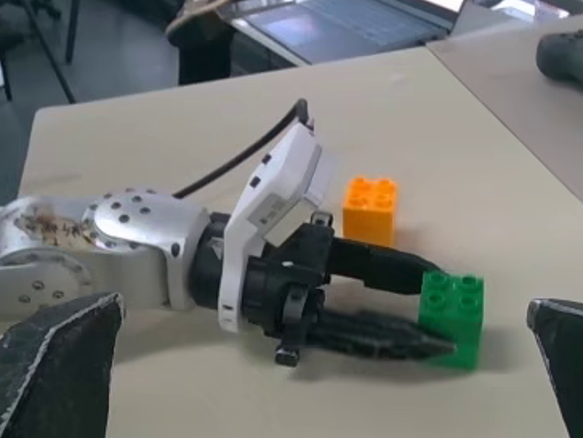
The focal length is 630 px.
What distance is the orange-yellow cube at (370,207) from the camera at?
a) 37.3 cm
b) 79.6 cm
a)
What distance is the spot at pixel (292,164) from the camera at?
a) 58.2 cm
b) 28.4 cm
b)
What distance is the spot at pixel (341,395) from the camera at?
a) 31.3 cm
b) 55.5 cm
a)
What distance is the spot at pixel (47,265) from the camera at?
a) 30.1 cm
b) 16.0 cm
a)
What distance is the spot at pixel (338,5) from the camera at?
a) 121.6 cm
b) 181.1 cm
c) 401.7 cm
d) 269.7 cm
a)
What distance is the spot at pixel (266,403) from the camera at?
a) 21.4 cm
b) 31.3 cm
b)
